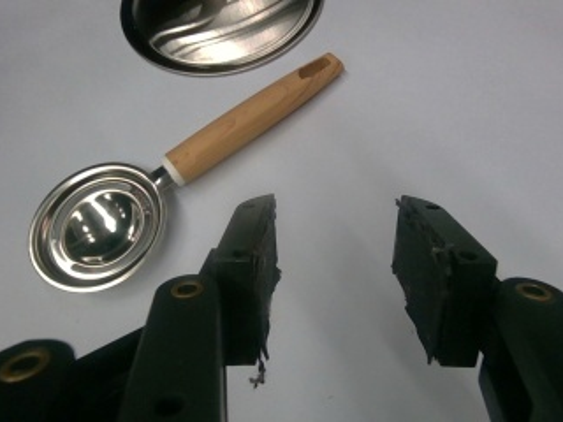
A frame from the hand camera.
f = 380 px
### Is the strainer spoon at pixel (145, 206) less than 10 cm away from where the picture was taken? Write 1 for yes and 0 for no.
0

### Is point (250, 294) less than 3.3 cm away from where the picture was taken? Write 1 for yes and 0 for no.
0

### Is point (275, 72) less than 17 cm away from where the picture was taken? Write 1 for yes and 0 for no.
0

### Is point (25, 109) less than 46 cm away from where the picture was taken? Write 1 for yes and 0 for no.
1

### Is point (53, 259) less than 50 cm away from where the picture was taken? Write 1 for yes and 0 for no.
1

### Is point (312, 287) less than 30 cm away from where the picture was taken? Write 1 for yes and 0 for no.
1

